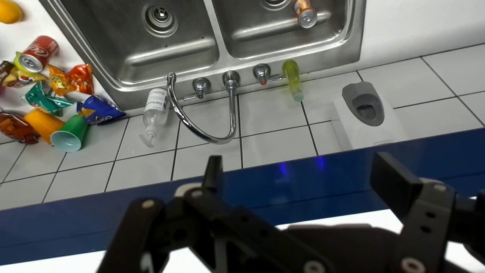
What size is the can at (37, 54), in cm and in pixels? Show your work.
Actual size ≈ 11.7 cm
Opposite edges: (24, 70), (51, 38)
Size in pixels = √((51 - 24)² + (70 - 38)²) = 42 px
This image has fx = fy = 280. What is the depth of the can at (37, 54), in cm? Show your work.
Depth = focal length · actual size / size in pixels = 280 · 11.7 / 42 = 78.0 cm
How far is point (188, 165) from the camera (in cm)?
79.3
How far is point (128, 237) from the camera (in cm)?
8.9
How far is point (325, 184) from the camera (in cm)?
28.1
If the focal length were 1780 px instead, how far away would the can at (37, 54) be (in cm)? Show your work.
Depth = focal length · actual size / size in pixels = 1780 · 11.7 / 42 = 495.9 cm
